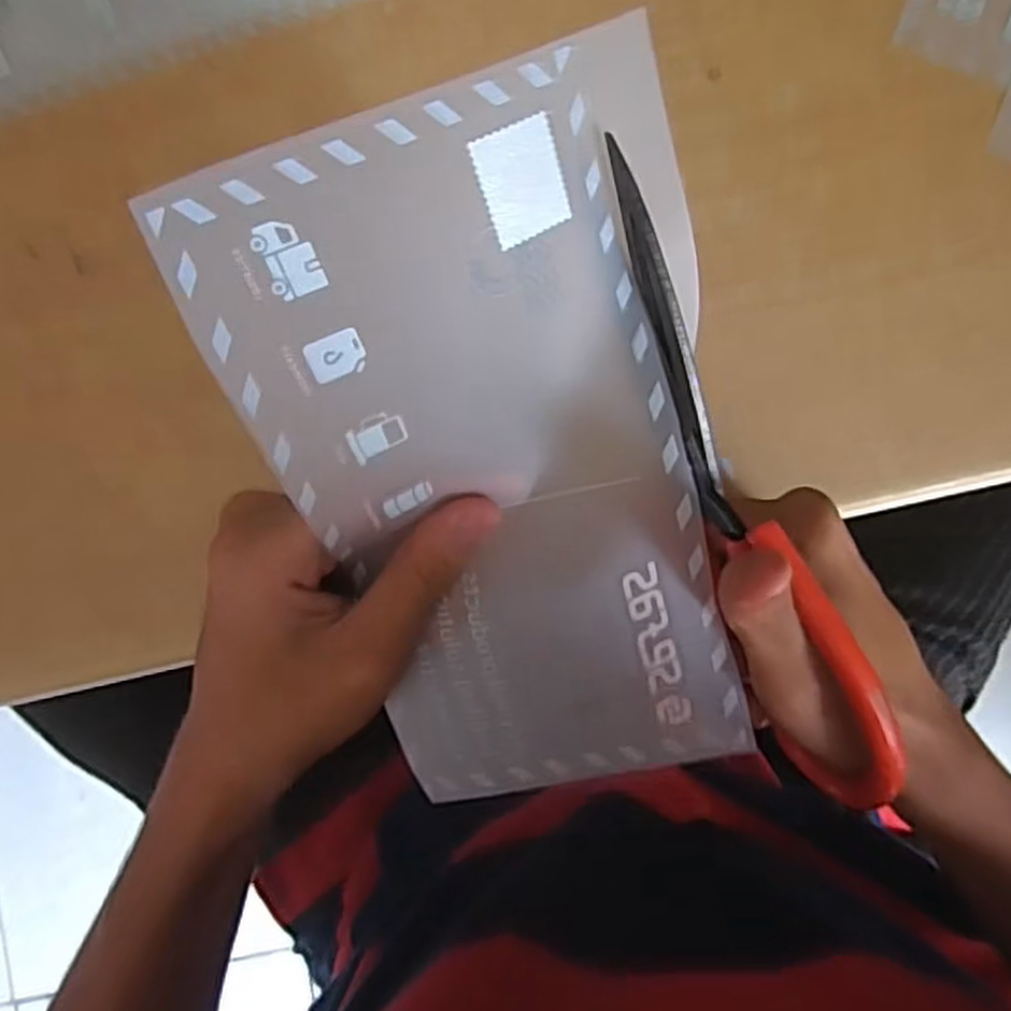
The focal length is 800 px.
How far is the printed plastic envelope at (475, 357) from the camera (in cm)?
22.1
